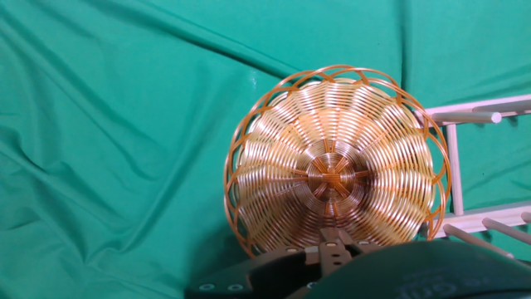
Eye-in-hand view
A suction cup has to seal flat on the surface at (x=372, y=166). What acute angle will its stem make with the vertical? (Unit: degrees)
16
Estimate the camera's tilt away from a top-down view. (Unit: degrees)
7
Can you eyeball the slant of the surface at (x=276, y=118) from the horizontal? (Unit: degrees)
18
